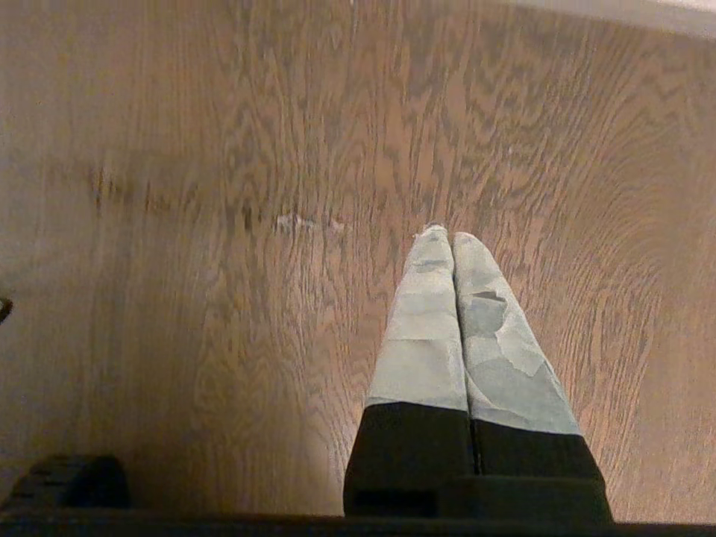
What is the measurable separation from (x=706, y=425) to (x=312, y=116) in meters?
0.61

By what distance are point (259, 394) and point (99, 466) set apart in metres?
0.19

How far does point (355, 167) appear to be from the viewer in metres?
0.55

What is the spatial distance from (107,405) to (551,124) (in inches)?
24.74

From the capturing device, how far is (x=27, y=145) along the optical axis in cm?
57.5

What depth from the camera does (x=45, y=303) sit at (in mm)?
599

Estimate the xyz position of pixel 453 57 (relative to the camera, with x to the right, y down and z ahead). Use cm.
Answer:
(10.8, -23.7, 52.8)

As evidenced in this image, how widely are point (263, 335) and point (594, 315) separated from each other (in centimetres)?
39.9

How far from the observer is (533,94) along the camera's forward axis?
0.53m

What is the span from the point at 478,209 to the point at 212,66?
0.34 m

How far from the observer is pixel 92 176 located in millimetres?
575

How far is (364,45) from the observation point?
534mm

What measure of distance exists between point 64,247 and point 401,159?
0.41m

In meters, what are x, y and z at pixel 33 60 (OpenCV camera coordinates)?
(-0.358, -0.231, 0.562)

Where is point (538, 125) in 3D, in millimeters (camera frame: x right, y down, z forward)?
(207, -164, 530)

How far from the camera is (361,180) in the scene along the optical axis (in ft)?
1.82

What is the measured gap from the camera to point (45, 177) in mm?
579

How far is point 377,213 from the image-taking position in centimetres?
55.7
